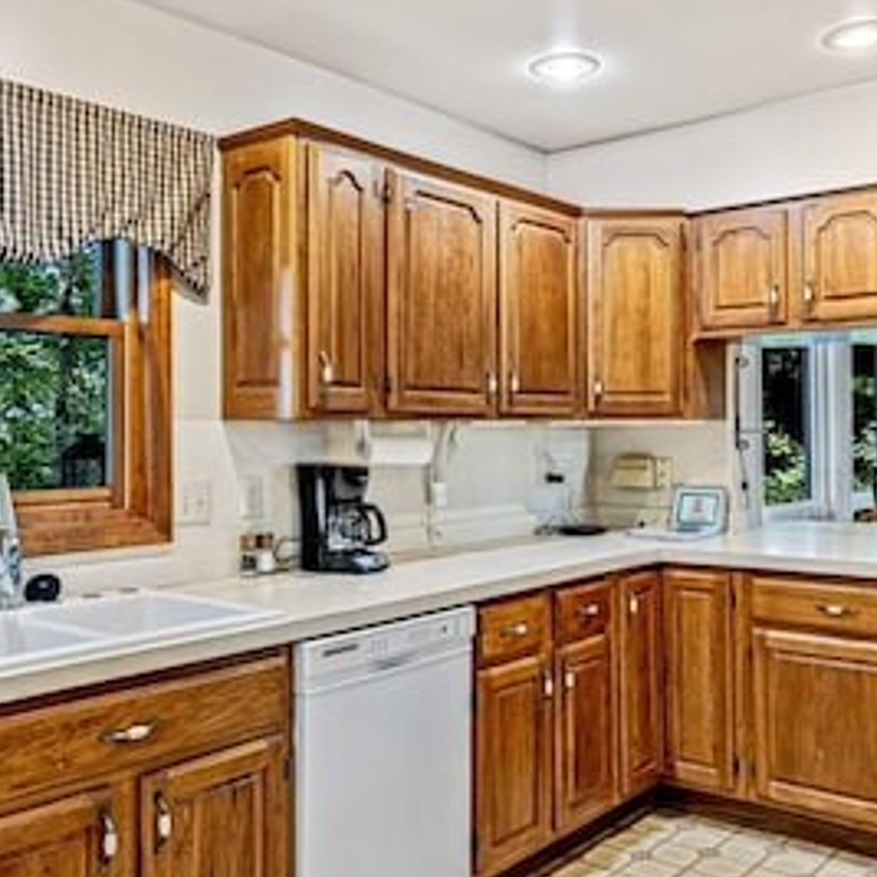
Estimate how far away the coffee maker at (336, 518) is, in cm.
315.0
